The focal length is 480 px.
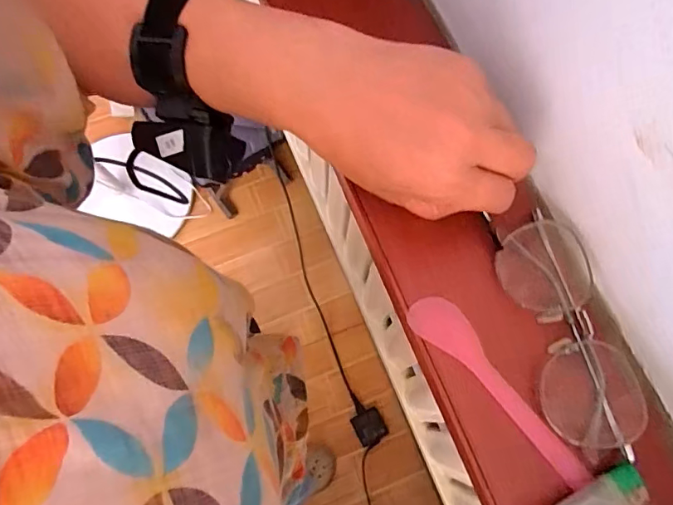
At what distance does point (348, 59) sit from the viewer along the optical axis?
232mm

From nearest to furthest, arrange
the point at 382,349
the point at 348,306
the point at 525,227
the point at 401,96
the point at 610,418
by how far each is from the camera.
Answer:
the point at 401,96, the point at 610,418, the point at 525,227, the point at 382,349, the point at 348,306

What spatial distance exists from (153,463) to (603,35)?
0.776 metres

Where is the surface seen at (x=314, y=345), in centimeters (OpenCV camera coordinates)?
(-6.1, 26.4, 137.2)

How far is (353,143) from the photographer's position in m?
0.245

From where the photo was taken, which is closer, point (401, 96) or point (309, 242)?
point (401, 96)

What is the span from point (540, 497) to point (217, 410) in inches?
6.83

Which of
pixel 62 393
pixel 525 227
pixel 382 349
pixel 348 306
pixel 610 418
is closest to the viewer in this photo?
pixel 62 393

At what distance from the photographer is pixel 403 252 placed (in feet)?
0.982

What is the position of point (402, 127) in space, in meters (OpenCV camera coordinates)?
(0.031, -0.059, 0.228)

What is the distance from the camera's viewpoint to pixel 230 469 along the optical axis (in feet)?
0.800

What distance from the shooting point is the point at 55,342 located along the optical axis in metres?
0.198

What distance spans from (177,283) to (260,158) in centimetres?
102.5

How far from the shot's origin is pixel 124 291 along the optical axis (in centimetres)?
23.2

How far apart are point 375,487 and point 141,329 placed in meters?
1.186

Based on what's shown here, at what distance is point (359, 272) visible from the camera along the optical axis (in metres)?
0.881

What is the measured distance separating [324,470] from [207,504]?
108.5cm

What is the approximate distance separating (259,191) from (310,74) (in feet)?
4.313

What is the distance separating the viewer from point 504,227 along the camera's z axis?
0.283 meters

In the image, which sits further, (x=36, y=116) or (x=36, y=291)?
(x=36, y=116)

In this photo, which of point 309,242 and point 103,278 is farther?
point 309,242

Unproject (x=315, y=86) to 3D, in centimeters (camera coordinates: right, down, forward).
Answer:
(-1.0, -8.3, 23.9)

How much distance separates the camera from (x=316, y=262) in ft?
4.666
